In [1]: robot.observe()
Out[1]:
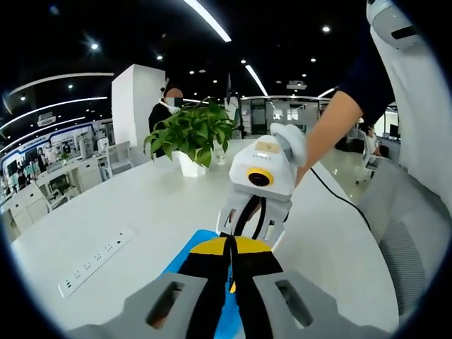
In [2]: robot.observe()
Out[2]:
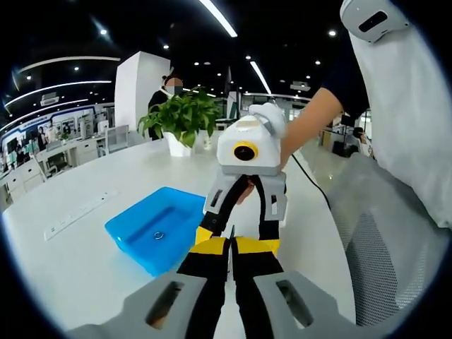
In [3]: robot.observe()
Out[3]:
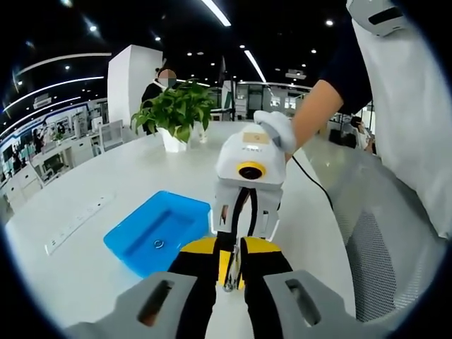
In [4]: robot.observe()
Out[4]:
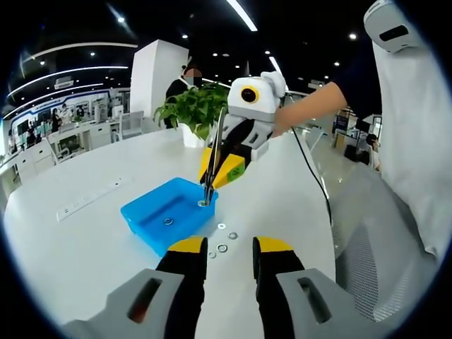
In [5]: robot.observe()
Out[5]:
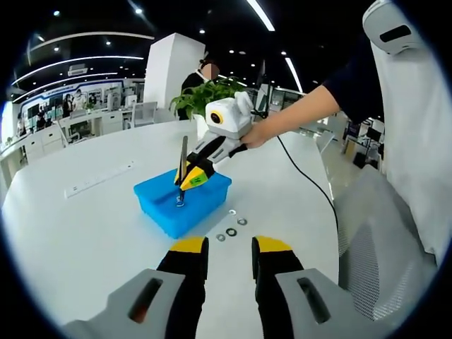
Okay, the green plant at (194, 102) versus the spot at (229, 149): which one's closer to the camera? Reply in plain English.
Between the green plant at (194, 102) and the spot at (229, 149), the one closer to the camera is the spot at (229, 149).
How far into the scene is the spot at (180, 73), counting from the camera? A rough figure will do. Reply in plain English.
The scene depth at the spot at (180, 73) is 269 centimetres.
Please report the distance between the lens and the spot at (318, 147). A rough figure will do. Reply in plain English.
Measured from the camera, the spot at (318, 147) is 108 centimetres away.
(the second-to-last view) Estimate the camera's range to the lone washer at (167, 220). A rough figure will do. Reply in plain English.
The distance between the lens and the lone washer at (167, 220) is 27 centimetres.
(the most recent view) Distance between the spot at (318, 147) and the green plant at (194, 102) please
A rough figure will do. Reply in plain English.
The spot at (318, 147) and the green plant at (194, 102) are 102 centimetres apart.
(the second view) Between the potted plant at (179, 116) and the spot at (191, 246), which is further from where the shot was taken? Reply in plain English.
Comparing the potted plant at (179, 116) and the spot at (191, 246), the more distant object is the potted plant at (179, 116).
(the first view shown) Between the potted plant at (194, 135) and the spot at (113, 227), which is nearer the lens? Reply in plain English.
Looking at the spot at (113, 227) and the potted plant at (194, 135), the camera sits closer to the spot at (113, 227).
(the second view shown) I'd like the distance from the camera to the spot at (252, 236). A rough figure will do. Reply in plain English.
The distance between the lens and the spot at (252, 236) is 25 centimetres.
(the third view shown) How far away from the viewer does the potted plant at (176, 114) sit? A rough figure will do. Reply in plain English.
The potted plant at (176, 114) sits 55 centimetres from the camera.
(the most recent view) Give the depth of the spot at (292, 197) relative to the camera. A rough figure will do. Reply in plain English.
The range from the camera to the spot at (292, 197) is 37 centimetres.
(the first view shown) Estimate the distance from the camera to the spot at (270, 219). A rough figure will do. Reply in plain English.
Seen from the camera, the spot at (270, 219) lies at a depth of 16 centimetres.
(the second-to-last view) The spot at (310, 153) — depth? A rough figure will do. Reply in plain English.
From the lens, the spot at (310, 153) is about 86 centimetres away.
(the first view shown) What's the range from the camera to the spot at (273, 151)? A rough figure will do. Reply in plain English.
Measured from the camera, the spot at (273, 151) is 14 centimetres away.
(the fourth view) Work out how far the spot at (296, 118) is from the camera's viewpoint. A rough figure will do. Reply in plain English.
The spot at (296, 118) has a depth from the camera of 27 centimetres.
